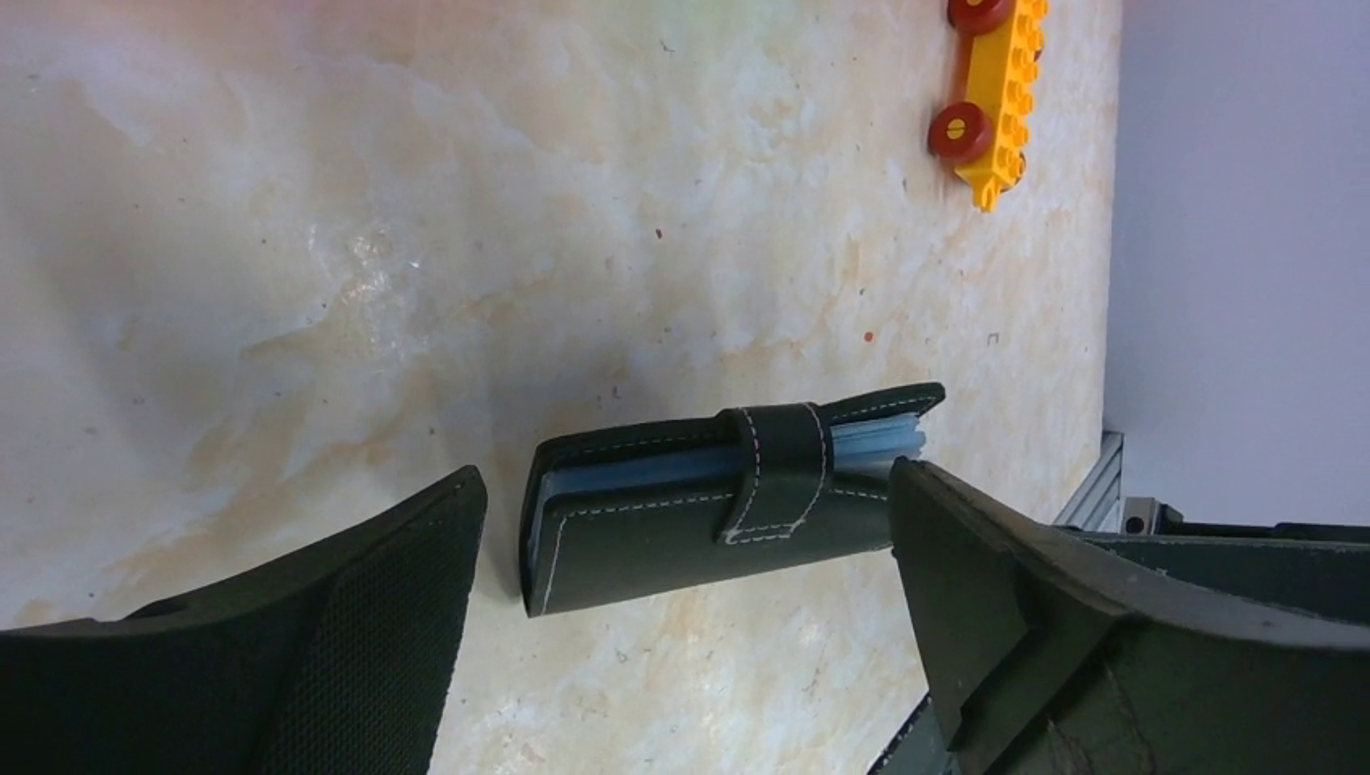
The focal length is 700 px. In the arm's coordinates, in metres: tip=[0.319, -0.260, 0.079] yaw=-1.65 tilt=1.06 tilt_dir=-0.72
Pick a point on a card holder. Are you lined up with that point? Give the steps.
Card holder: pixel (668, 533)
Where the gripper would land if it went straight down: (690, 476)
Gap right in the image: about 0.003 m
Gap up in the image: about -0.016 m
Image right, in the arm's axes = (cos(yaw), sin(yaw)) = (cos(-1.65), sin(-1.65)) = (-0.079, -0.997)
Image up, in the arm's axes = (-sin(yaw), cos(yaw)) = (0.997, -0.079)
Move = gap right * image right + gap up * image up = 0.003 * (-0.079, -0.997) + (-0.016) * (0.997, -0.079) = (-0.016, -0.002) m
New position = tip + move = (0.319, -0.260) + (-0.016, -0.002) = (0.303, -0.262) m
Distance to move = sqrt((-0.016)^2 + (-0.002)^2) = 0.016 m
Lined up (within 0.02 m)? 0.016 < 0.02, so yes
